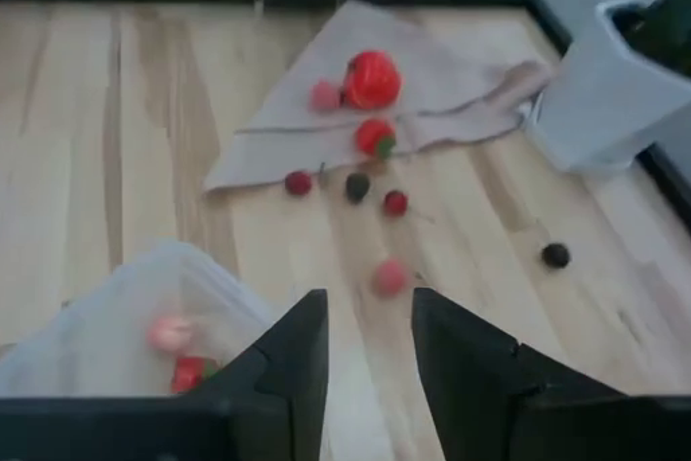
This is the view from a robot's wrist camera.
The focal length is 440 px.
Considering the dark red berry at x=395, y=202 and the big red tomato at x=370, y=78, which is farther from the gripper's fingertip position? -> big red tomato
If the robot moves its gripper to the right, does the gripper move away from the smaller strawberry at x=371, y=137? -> no
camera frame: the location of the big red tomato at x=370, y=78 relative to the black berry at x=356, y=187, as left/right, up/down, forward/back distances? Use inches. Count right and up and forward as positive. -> [1, 5, 1]
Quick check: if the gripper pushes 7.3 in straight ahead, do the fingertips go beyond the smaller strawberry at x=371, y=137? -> no
